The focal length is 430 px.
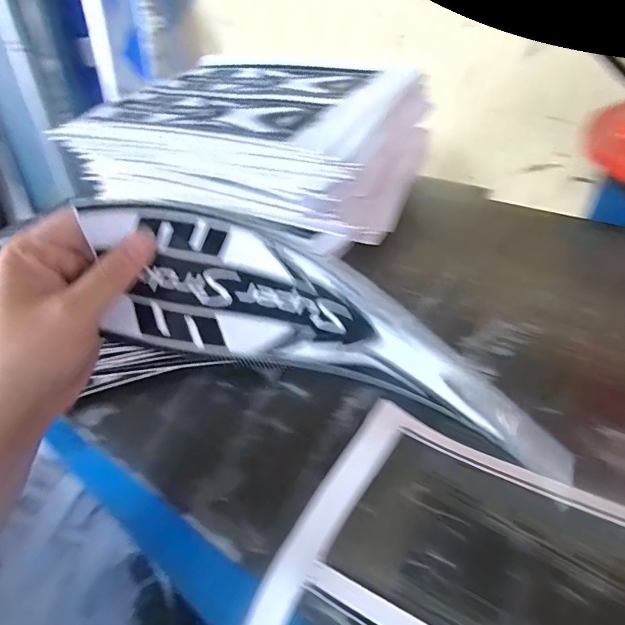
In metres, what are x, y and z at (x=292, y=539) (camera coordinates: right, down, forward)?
(-0.011, 0.126, 0.240)

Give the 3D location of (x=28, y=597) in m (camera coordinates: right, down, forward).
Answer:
(-0.343, 0.344, 0.524)

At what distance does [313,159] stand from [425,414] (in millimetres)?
216

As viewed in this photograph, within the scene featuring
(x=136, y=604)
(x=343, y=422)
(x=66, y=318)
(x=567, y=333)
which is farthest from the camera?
(x=136, y=604)

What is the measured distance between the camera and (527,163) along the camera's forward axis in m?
0.904

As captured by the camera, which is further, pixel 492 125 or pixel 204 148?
pixel 492 125

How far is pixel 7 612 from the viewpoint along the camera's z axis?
1.688 feet

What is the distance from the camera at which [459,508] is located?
0.822 ft

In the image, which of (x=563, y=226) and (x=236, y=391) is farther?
(x=563, y=226)

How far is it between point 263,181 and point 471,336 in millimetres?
219

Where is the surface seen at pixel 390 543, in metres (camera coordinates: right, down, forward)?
(0.043, 0.127, 0.239)

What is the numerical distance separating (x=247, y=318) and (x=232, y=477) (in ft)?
0.353

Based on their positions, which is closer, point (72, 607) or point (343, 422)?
point (343, 422)

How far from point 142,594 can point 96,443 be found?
18.09 inches

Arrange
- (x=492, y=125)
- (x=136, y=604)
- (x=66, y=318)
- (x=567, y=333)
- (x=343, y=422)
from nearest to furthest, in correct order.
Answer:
(x=66, y=318), (x=343, y=422), (x=567, y=333), (x=136, y=604), (x=492, y=125)

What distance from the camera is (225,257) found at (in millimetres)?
235

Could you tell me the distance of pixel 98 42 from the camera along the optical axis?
4.128 feet

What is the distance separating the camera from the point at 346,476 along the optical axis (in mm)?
262

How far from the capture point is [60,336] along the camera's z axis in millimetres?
216

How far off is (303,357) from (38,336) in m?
0.135

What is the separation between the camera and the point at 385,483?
26.0 centimetres

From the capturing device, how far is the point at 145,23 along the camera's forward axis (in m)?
1.161

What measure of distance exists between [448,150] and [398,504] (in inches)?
35.01
